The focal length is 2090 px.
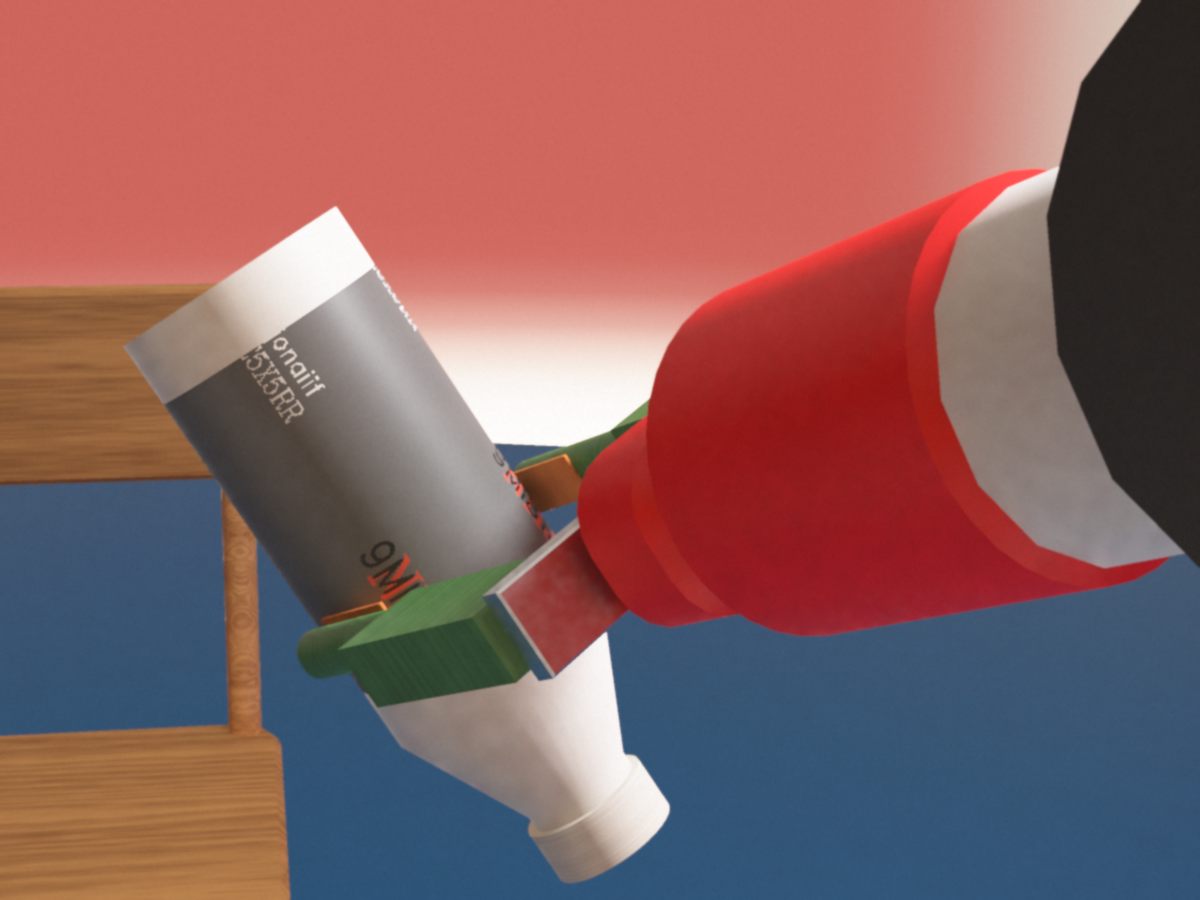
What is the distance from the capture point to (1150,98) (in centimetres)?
22.9

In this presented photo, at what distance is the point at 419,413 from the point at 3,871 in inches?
48.17

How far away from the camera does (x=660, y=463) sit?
13.08 inches

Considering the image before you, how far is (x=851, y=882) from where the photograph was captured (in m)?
2.54

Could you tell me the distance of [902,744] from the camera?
115.98 inches

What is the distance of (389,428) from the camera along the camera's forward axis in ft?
1.44

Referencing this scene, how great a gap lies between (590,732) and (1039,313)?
0.22 meters

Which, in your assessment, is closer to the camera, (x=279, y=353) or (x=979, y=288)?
(x=979, y=288)

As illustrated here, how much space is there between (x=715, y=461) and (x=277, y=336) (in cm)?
14.1

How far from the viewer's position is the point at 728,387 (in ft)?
1.04

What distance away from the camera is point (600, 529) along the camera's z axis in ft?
1.15

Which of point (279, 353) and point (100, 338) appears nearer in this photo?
point (279, 353)

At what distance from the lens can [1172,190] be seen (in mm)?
228

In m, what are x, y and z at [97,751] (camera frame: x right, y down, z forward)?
(-0.423, 0.254, 1.762)

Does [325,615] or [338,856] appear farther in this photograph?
[338,856]

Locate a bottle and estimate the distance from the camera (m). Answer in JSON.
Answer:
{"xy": [392, 517], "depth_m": 0.437}

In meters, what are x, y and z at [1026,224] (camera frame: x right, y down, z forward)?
(0.056, -0.029, 0.273)

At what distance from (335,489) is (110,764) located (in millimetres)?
1372
